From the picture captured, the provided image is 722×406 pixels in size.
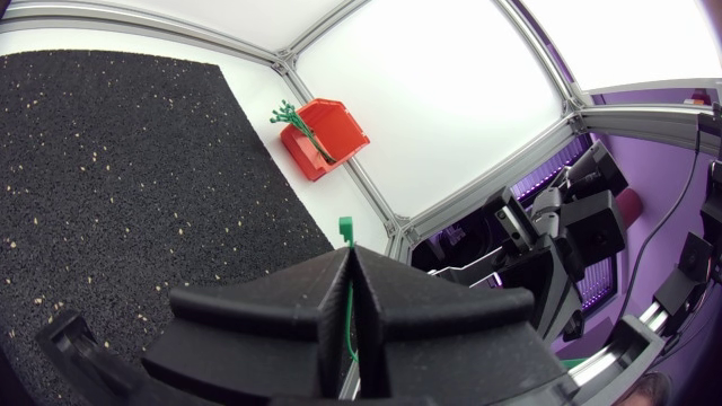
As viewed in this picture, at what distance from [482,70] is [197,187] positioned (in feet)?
2.619

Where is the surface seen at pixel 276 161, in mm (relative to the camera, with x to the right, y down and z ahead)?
(-145, -44, 492)

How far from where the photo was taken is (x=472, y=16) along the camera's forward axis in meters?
0.627

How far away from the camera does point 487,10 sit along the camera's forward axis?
0.605m

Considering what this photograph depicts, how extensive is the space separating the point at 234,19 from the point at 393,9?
497 millimetres

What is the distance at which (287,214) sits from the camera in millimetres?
410

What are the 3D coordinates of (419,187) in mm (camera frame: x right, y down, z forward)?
(220, 13, 802)

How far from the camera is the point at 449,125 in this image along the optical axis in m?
0.734

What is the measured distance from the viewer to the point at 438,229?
0.777 m

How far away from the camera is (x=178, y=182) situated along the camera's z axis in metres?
0.257

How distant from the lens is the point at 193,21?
0.408m

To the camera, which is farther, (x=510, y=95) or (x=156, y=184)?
(x=510, y=95)

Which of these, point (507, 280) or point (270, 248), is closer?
point (507, 280)

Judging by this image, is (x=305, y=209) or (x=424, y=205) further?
(x=424, y=205)

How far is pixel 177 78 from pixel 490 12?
0.880 meters

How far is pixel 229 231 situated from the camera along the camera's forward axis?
290mm

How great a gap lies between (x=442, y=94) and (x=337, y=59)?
35.7 centimetres
